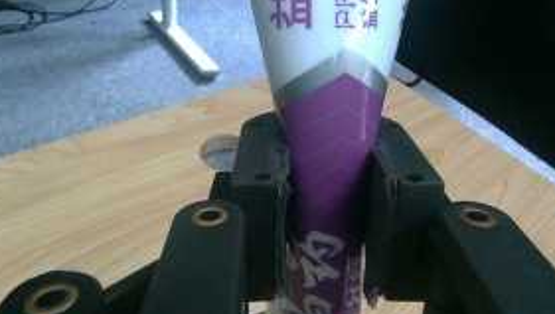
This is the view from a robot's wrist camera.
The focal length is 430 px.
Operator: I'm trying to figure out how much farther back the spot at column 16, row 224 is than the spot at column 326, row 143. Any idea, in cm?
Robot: 21.9cm
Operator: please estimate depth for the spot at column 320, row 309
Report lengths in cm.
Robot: 9.4cm
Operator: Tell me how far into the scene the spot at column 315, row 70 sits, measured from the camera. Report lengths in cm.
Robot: 7.7cm
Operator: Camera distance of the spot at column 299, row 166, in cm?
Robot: 8.6cm
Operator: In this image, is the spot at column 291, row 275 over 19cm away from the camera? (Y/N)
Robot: N
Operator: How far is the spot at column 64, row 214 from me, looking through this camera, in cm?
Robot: 31.3cm
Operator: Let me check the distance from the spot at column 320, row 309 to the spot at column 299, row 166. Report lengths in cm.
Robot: 3.2cm
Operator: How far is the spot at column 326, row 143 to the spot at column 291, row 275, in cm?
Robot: 3.1cm
